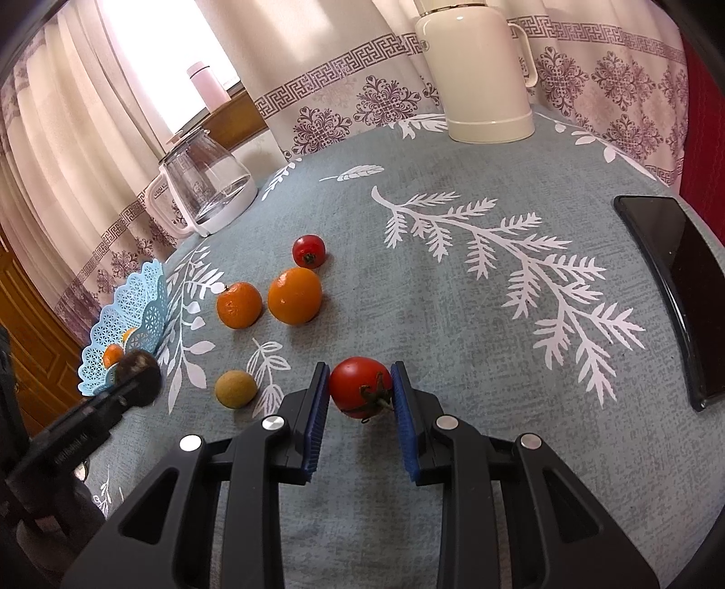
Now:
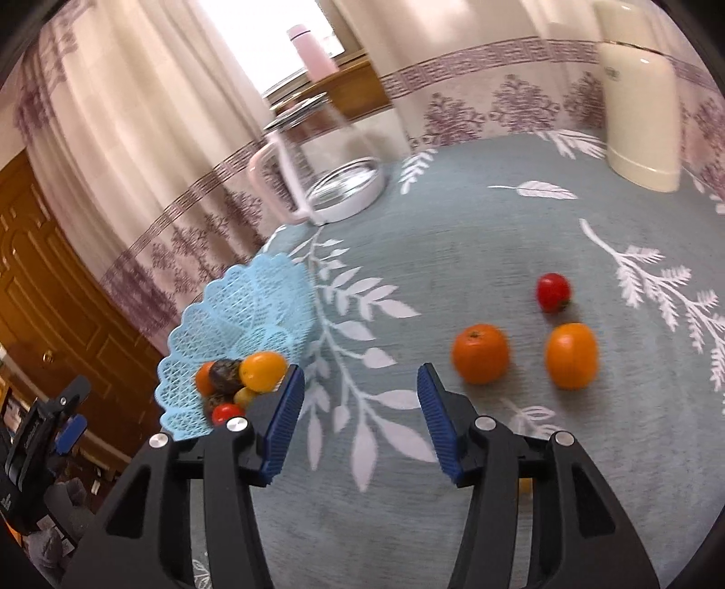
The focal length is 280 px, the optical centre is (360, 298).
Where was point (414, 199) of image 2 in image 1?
[264, 203]
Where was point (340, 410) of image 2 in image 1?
[172, 362]
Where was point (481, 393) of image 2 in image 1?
[242, 335]
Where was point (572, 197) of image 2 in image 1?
[379, 171]
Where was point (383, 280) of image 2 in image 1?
[218, 269]
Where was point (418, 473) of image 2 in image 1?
[196, 397]
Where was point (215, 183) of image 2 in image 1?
[140, 210]
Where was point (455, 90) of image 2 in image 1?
[321, 101]
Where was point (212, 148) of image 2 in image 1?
[134, 179]
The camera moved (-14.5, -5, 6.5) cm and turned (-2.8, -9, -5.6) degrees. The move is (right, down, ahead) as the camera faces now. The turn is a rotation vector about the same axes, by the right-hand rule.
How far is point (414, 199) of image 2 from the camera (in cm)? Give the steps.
Same point in image 1: (264, 203)
Lens distortion: too large to triangulate
Estimated depth ≈ 36.1 cm
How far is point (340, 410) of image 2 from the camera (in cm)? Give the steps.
Same point in image 1: (172, 362)
Lens distortion: too large to triangulate
Estimated depth ≈ 20.4 cm
